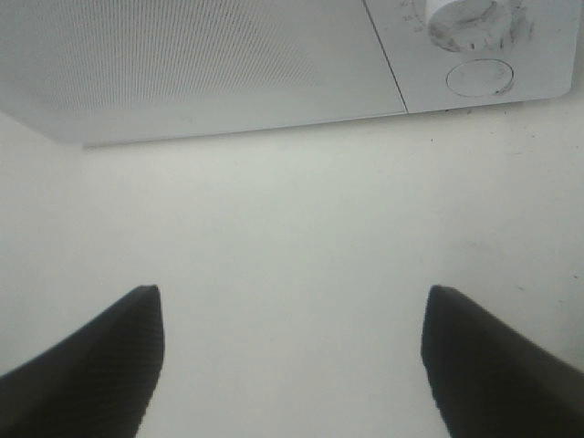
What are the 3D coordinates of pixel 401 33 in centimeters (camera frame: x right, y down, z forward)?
(5.8, -9.0, 24.4)

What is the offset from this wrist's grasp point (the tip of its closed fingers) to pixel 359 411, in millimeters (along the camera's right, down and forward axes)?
(39, 90, 147)

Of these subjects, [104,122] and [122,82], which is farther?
[104,122]

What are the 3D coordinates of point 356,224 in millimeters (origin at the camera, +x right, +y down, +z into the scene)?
(44, 16, 314)

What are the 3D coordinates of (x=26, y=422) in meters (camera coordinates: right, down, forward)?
(-0.036, 0.030, 0.062)

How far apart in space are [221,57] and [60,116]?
0.660 feet

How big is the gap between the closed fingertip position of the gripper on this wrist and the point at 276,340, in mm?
194

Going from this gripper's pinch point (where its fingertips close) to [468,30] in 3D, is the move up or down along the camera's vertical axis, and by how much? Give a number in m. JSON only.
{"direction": "up", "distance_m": 0.111}

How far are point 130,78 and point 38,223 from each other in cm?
20.6

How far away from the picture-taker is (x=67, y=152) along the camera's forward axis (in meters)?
0.474

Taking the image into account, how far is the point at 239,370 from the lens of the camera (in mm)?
306

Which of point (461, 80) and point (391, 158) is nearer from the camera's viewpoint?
point (461, 80)

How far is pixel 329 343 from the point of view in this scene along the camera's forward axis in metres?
0.289

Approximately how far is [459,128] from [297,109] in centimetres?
11.3

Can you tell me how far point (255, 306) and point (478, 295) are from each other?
14.6 centimetres

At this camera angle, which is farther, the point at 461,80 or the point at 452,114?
the point at 452,114

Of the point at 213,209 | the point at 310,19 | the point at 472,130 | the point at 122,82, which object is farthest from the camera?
the point at 213,209

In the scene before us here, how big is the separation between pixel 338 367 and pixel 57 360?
0.225 m

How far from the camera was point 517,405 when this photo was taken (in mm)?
78

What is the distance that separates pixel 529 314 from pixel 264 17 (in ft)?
0.717

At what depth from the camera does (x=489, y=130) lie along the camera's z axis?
0.302 metres

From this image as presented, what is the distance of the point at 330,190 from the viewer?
33.3 cm

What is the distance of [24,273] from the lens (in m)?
0.426

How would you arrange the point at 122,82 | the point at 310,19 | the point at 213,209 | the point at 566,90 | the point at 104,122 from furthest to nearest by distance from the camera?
1. the point at 104,122
2. the point at 213,209
3. the point at 122,82
4. the point at 566,90
5. the point at 310,19

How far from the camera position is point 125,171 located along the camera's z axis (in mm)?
428

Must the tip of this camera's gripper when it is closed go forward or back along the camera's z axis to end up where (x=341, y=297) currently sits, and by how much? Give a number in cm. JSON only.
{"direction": "forward", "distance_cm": 17.7}

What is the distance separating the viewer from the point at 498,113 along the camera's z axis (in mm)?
305
